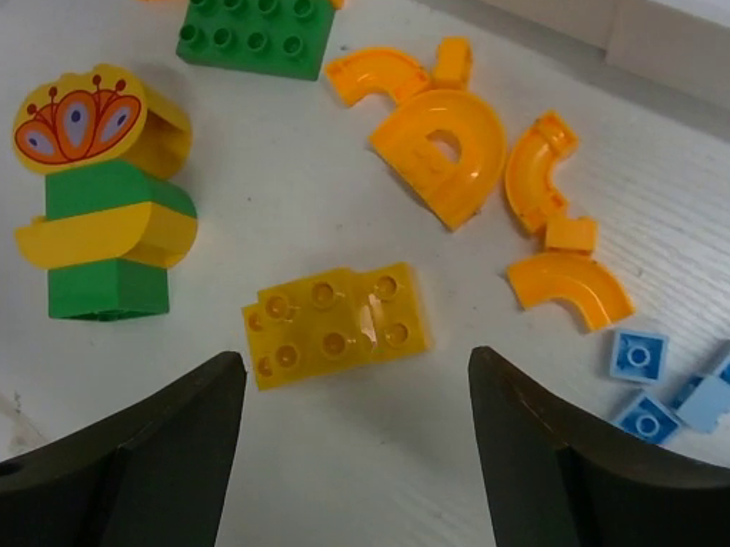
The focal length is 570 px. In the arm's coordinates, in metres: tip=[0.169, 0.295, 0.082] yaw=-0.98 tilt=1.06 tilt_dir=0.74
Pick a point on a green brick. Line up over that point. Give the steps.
Green brick: at (256, 30)
Where the gripper would land: (391, 365)
Offset right in the image ≈ -0.053 m
Offset up in the image ≈ 0.133 m
Image right, in the arm's axes = (cos(yaw), sin(yaw)) = (cos(-0.98), sin(-0.98)) = (0.557, -0.830)
Image up, in the arm's axes = (-sin(yaw), cos(yaw)) = (0.830, 0.557)
Move = offset right × image right + offset up × image up = -0.053 × (0.557, -0.830) + 0.133 × (0.830, 0.557) = (0.081, 0.118) m
Goal = tip + move = (0.169, 0.295) + (0.081, 0.118) = (0.250, 0.413) m
Distance to move = √(0.081² + 0.118²) = 0.143 m
Lined up before moving (within 0.02 m)? 0.143 ≥ 0.02, so no
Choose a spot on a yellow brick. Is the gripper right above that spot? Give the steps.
Yellow brick: at (333, 324)
Where the gripper would land: (391, 365)
Offset right in the image ≈ -0.015 m
Offset up in the image ≈ 0.012 m
Image right, in the arm's axes = (cos(yaw), sin(yaw)) = (cos(-0.98), sin(-0.98)) = (0.557, -0.830)
Image up, in the arm's axes = (-sin(yaw), cos(yaw)) = (0.830, 0.557)
Move = offset right × image right + offset up × image up = -0.015 × (0.557, -0.830) + 0.012 × (0.830, 0.557) = (0.002, 0.019) m
Goal = tip + move = (0.169, 0.295) + (0.002, 0.019) = (0.171, 0.314) m
Distance to move = √(0.002² + 0.019²) = 0.019 m
Lined up (within 0.02 m)? 0.019 < 0.02, so yes
